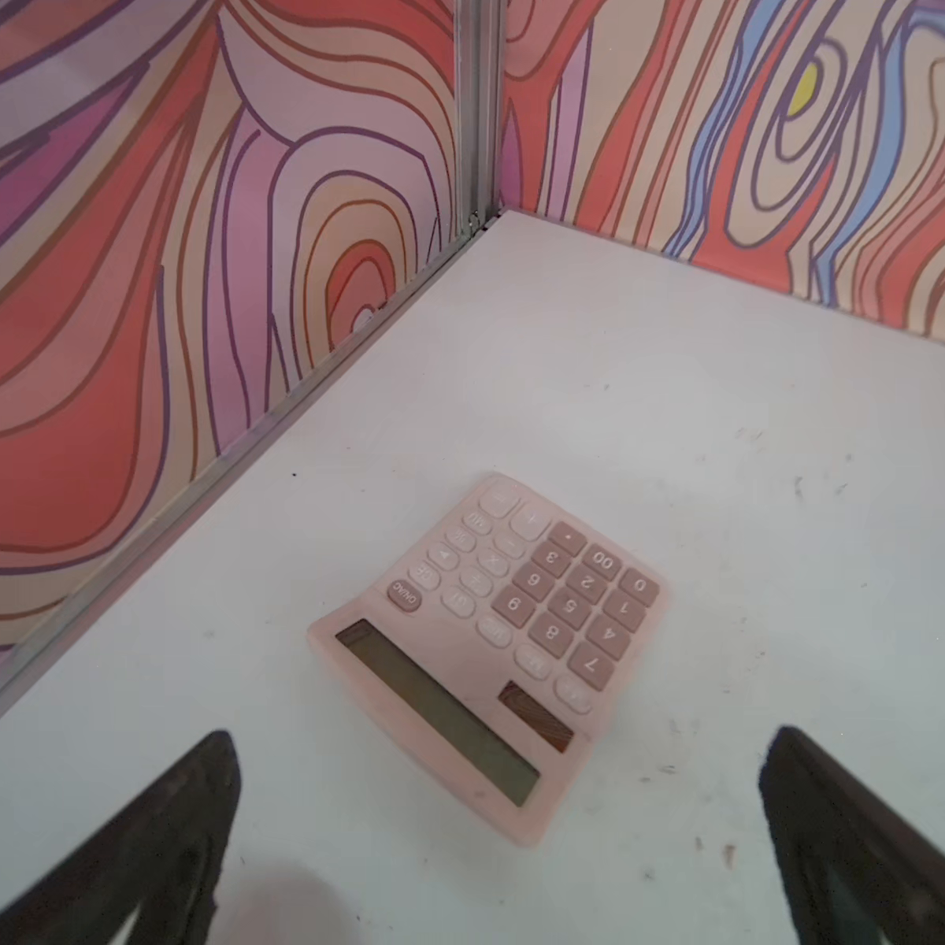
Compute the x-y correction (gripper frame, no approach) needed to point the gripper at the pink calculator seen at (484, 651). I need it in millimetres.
3 millimetres to the left / 88 millimetres down.
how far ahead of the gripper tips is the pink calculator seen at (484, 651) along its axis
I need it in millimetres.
115 millimetres.
